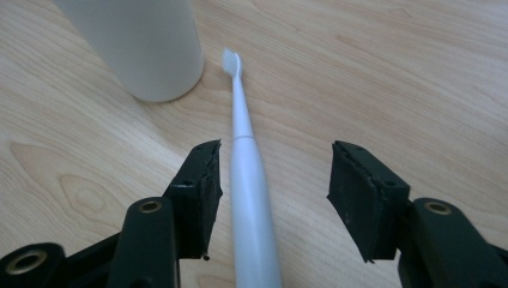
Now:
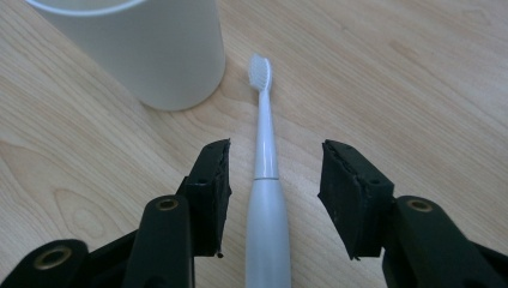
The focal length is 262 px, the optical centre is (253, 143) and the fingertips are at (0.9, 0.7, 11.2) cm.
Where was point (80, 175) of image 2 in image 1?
[83, 162]
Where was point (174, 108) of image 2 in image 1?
[162, 99]
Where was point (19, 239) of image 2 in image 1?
[27, 221]
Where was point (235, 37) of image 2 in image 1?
[211, 45]
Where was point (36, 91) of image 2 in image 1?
[46, 101]
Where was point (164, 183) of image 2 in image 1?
[158, 160]
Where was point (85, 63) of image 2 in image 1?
[88, 76]
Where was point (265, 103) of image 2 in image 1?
[238, 85]
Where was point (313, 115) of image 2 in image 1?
[279, 94]
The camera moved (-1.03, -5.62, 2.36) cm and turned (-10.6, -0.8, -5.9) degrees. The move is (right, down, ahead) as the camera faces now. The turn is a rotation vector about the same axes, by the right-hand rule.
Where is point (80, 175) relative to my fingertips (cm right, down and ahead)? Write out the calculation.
In image 1: (83, 162)
Lens distortion: small
Without the rotation = (83, 162) rotated by (10.6, 0.8, 5.9) degrees = (88, 96)
Shift in y = 96 - 175 = -79 px
Pixels from centre = 96 - 143 = -47 px
Depth = (focal length * move down - pixels from centre * move ahead) / shift = (262 * (-5.62) - (-47) * 2.36) / (-79) = (-1472.44 - (-110.92)) / (-79) = -1361.52 / (-79) = 17.2 cm
Right of the camera = (x - centre x) * depth / focal length = (80 - 253) * 17.2 / 262 = -11.4 cm
Down from the camera = (y - centre y) * depth / focal length = (175 - 143) * 17.2 / 262 = 2.1 cm
From the fingertips = (right, down, depth) - fingertips = (-11.4, 2.1, 17.2) - (0.9, 0.7, 11.2) = (-12.3, 1.4, 6.0) cm
Between the fingers? no
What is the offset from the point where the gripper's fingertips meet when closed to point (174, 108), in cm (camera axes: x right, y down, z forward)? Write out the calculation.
In image 1: (162, 99)
Lens distortion: small
Without the rotation = (162, 99) rotated by (10.6, 0.8, 5.9) degrees = (169, 38)
Shift in y = 38 - 108 = -70 px
Pixels from centre = 38 - 143 = -105 px
Depth = (focal length * move down - pixels from centre * move ahead) / shift = (262 * (-5.62) - (-105) * 2.36) / (-70) = (-1472.44 - (-247.8)) / (-70) = -1224.64 / (-70) = 17.5 cm
Right of the camera = (x - centre x) * depth / focal length = (174 - 253) * 17.5 / 262 = -5.3 cm
Down from the camera = (y - centre y) * depth / focal length = (108 - 143) * 17.5 / 262 = -2.3 cm
From the fingertips = (right, down, depth) - fingertips = (-5.3, -2.3, 17.5) - (0.9, 0.7, 11.2) = (-6.2, -3.0, 6.3) cm
Between the fingers? no
